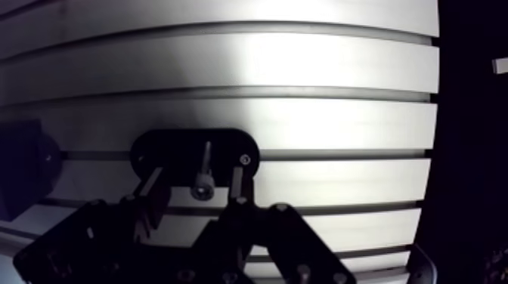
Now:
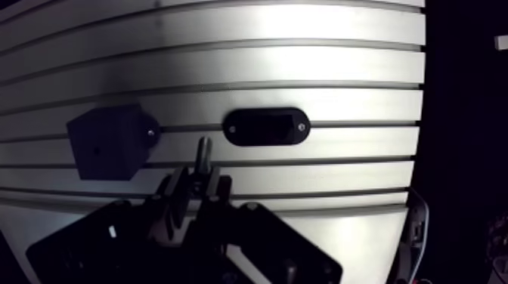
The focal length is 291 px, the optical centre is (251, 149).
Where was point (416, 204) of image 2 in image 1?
[421, 267]
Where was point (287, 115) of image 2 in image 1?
[223, 139]
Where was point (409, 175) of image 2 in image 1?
[413, 229]
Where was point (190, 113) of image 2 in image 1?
[95, 135]
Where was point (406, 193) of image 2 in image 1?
[407, 253]
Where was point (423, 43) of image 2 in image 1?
[436, 34]
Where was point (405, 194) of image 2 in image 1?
[406, 254]
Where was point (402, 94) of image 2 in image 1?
[406, 109]
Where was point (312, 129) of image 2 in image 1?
[264, 163]
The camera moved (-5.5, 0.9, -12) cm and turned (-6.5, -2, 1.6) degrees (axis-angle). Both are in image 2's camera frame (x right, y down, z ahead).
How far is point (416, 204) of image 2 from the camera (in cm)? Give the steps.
Same point in image 1: (421, 267)
Lens distortion: too large to triangulate
Depth ~ 38.2 cm
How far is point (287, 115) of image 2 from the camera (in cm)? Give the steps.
Same point in image 1: (223, 139)
Lens distortion: small
Without the rotation = (223, 139) rotated by (6.5, 2, -1.6) degrees = (232, 106)
Disparity in x = 232 - 287 = -55 px
Pixels from centre = 232 - 251 = -19 px
Depth = (focal length * move right - pixels from centre * move ahead) / disparity = (291 * (-5.5) - (-19) * (-12)) / (-55) = (-1600.5 - 228) / (-55) = -1828.5 / (-55) = 33.2 cm
